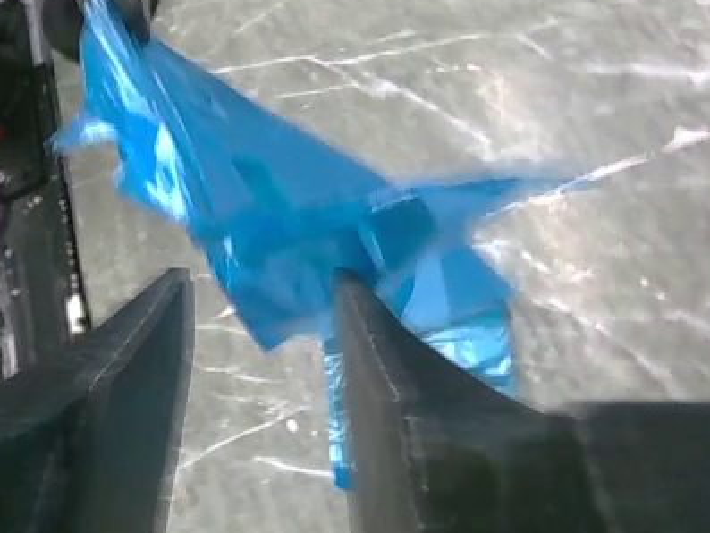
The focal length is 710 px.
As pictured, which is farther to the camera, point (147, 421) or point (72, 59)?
point (72, 59)

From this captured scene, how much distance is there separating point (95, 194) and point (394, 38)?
261 millimetres

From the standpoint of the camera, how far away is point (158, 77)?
0.452ft

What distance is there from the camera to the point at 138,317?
0.113 m

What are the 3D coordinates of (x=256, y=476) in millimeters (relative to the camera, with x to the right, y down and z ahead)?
(-64, 133, 458)

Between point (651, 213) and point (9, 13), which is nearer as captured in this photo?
point (651, 213)

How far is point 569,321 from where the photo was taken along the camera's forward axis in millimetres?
425

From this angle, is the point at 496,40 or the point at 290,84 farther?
the point at 290,84

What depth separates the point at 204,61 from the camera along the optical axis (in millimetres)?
536

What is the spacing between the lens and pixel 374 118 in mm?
485

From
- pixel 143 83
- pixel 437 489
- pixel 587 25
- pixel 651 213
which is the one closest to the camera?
pixel 437 489

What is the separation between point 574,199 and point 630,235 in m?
0.037

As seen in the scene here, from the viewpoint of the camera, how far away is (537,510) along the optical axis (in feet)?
0.135

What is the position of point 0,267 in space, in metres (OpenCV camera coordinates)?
(-0.287, 0.002, 0.546)

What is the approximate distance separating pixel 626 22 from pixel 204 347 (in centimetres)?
35.0

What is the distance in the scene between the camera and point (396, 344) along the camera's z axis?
0.105 metres

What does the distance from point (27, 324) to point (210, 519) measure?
20.9cm

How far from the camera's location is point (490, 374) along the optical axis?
1.409 ft

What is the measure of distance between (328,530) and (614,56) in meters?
0.342

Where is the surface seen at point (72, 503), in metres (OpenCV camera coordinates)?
(-0.029, 0.024, 0.072)

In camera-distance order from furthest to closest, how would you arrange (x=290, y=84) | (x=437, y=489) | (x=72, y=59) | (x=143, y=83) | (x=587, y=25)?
(x=72, y=59)
(x=290, y=84)
(x=587, y=25)
(x=143, y=83)
(x=437, y=489)

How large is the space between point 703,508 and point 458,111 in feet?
1.485

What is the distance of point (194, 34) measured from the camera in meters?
0.545
